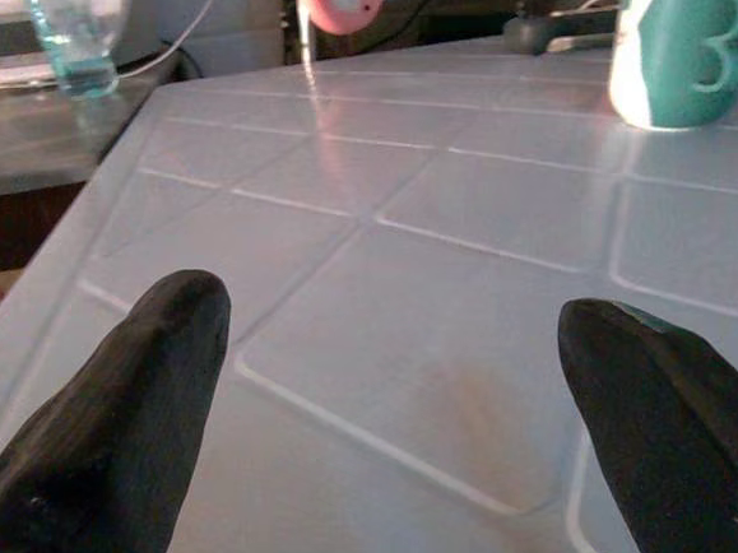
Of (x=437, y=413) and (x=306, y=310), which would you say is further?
(x=306, y=310)

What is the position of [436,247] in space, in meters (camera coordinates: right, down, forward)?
(0.029, -0.012, 0.220)

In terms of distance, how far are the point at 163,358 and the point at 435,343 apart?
0.108 metres

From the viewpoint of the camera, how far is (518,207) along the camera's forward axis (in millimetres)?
248

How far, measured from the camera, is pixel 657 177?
26.4 centimetres

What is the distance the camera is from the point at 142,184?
326 mm

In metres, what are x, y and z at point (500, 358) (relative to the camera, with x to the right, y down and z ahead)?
(0.040, 0.025, 0.157)

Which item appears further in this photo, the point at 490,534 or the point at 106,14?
the point at 106,14

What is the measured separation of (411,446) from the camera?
5.20 inches

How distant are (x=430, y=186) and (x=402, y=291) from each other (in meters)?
0.102

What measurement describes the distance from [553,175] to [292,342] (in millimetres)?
182

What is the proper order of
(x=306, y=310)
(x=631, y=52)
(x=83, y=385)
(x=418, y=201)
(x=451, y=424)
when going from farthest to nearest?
(x=631, y=52) > (x=418, y=201) > (x=306, y=310) > (x=451, y=424) > (x=83, y=385)

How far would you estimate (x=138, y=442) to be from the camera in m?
0.063

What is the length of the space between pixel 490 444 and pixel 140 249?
0.623ft

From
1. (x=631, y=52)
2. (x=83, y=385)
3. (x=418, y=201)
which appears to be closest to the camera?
(x=83, y=385)

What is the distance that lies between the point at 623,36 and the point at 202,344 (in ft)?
1.115

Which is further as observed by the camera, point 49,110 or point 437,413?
point 49,110

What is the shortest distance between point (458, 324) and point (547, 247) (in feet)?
0.212

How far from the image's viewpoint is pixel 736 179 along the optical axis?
256 millimetres

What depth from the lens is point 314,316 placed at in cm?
18.4

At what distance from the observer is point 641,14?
0.989 feet

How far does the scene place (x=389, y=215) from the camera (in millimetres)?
250

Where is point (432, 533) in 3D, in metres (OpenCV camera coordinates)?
(0.014, 0.056, 0.112)
